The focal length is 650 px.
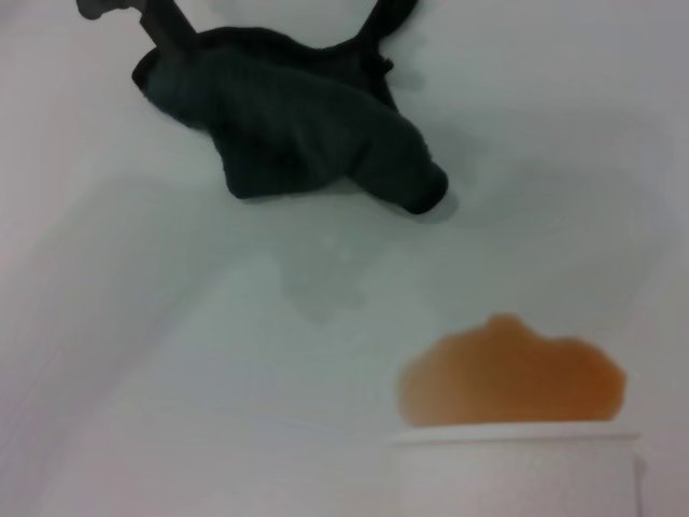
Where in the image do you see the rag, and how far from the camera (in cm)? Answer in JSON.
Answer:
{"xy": [292, 129], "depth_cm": 26.4}

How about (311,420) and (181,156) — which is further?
(181,156)

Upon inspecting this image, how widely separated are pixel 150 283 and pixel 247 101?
86mm

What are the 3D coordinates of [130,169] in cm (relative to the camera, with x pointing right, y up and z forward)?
(-10.1, 4.1, 30.0)

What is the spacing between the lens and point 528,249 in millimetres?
252

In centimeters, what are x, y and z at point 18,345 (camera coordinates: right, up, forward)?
(-13.6, -3.5, 26.8)

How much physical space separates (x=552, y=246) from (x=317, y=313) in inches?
3.72

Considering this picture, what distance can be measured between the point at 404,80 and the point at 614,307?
13.5 centimetres

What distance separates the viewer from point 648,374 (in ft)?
0.741

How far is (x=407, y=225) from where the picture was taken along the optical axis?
26.5 cm

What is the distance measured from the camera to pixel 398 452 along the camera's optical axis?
22.7 cm

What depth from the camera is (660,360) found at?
22.7 centimetres

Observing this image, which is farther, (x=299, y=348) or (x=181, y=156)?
(x=181, y=156)

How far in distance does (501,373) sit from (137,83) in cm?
21.1

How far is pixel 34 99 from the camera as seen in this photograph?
0.326 meters

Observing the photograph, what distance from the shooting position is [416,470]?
0.726ft

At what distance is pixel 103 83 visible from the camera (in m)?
0.325

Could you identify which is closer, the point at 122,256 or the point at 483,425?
the point at 483,425

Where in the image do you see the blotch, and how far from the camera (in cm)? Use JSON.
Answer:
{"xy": [511, 372], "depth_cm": 23.3}
